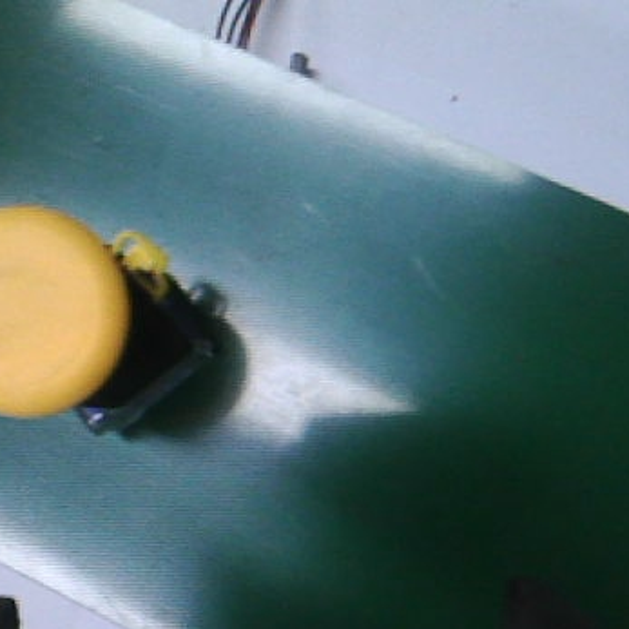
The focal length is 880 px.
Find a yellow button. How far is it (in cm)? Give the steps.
Pixel: (26, 312)
Endpoints: (25, 205), (25, 416)
Size in pixels = 416 - 205 = 211 px
Physical size ≈ 3.6 cm
Depth = focal length × physical size / size in pixels = 880 × 3.6 / 211 = 15.0 cm
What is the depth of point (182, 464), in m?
0.225
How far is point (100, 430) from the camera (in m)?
0.198
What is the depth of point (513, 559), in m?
0.212
